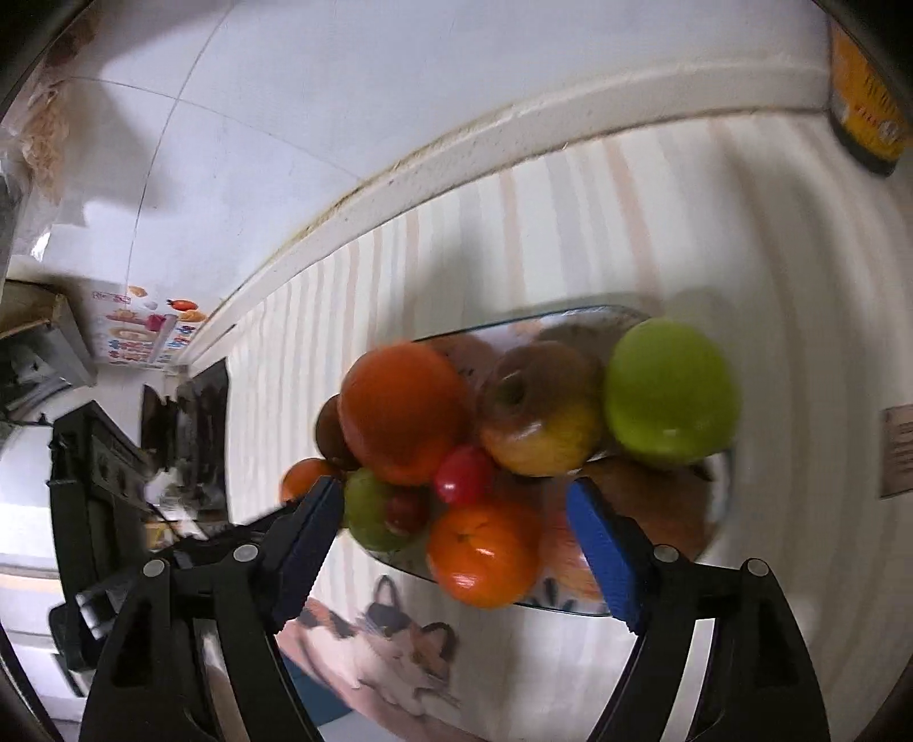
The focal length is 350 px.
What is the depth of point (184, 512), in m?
0.893
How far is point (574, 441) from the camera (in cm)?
13.4
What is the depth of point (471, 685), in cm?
20.3
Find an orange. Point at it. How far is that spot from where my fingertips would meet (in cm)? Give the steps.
Where the fingertips would meet: pixel (458, 485), depth ~ 12.9 cm
Orange: pixel (404, 400), depth ~ 17.2 cm
Forward = object depth - fingertip depth = 17.2 - 12.9 = 4.3 cm
Right of the fingertips ~ -2.6 cm
Down from the fingertips ~ -3.0 cm
Distance = sqrt(forward**2 + right**2 + down**2) = sqrt(4.3**2 + (-2.6)**2 + (-3.0)**2) = 5.9 cm
